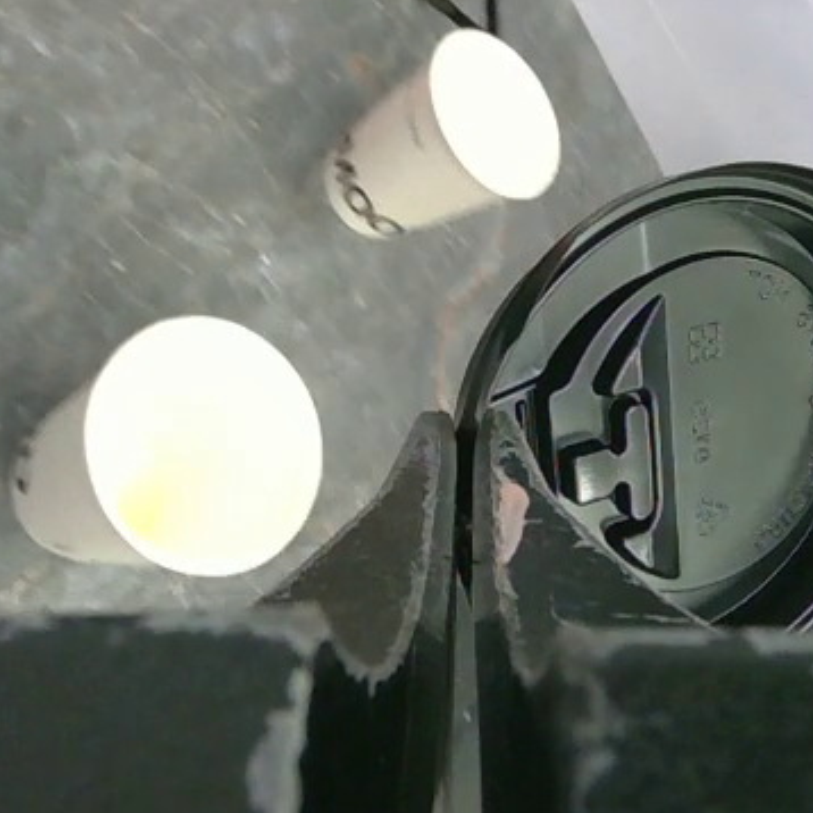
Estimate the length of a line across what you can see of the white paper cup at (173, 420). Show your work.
Actual size: about 8.4 cm
Edges: (155, 563), (186, 319)
Apparent size = sqrt((186 - 155)^2 + (563 - 319)^2) = 246 px
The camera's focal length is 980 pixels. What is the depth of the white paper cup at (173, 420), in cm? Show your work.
Distance = focal length * actual size / apparent size = 980 * 8.4 / 246 = 33.5 cm
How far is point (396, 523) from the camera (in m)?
0.097
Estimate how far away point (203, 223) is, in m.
0.488
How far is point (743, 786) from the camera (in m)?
0.030
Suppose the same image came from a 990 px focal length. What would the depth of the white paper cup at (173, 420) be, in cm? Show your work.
Distance = focal length * actual size / apparent size = 990 * 8.4 / 246 = 33.8 cm
